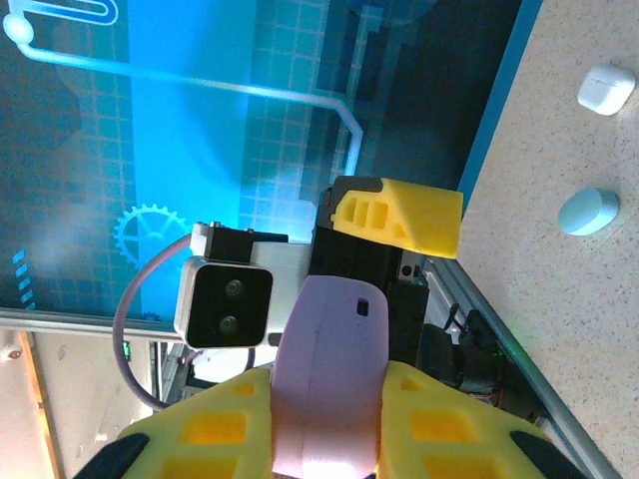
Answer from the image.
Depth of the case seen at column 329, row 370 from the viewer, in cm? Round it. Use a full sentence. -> The estimated depth of the case seen at column 329, row 370 from the camera is 8 centimeters.
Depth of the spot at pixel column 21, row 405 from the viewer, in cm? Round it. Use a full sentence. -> The estimated depth of the spot at pixel column 21, row 405 from the camera is 326 centimeters.
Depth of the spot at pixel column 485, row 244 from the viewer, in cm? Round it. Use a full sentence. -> The estimated depth of the spot at pixel column 485, row 244 from the camera is 62 centimeters.
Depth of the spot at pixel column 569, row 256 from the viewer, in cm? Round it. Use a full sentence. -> The estimated depth of the spot at pixel column 569, row 256 from the camera is 45 centimeters.
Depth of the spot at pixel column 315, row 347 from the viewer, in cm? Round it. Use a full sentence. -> The estimated depth of the spot at pixel column 315, row 347 from the camera is 9 centimeters.
